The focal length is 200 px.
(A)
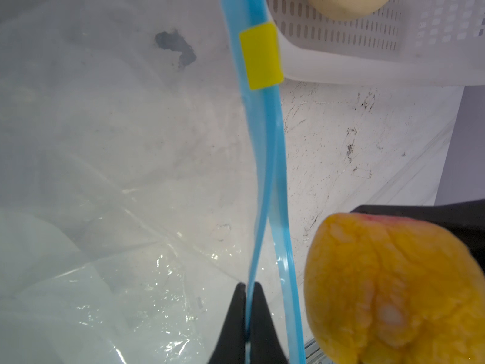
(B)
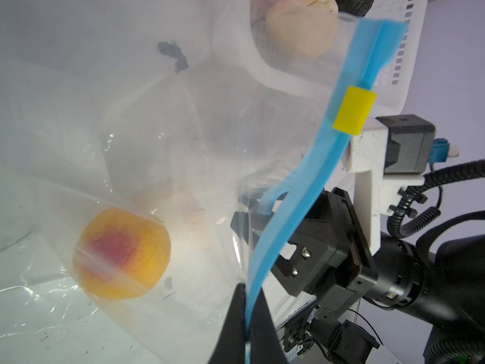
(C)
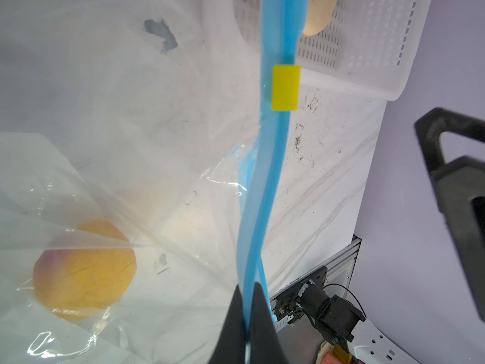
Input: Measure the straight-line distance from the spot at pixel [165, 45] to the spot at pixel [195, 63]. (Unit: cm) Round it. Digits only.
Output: 3
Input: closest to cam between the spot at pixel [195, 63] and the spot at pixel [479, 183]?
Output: spot at pixel [479, 183]
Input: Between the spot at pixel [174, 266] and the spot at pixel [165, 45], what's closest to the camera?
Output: spot at pixel [165, 45]
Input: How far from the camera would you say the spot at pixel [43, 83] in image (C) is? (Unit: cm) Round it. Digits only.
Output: 17
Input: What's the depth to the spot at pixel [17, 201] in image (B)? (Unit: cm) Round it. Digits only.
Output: 17
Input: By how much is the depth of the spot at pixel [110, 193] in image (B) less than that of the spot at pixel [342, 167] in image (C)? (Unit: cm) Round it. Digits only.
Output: 29
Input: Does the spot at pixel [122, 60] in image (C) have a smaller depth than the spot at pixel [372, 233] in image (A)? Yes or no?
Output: No
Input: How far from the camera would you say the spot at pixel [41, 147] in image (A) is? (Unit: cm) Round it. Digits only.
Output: 15
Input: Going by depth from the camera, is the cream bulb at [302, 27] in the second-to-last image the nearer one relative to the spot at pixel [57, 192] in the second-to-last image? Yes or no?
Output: No
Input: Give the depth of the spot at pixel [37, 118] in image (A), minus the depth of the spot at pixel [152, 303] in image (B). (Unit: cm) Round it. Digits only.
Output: -11
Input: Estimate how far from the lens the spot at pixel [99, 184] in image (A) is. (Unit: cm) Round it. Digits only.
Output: 17
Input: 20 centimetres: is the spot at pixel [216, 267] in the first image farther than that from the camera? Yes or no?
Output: Yes
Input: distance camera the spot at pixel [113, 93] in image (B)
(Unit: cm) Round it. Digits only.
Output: 19
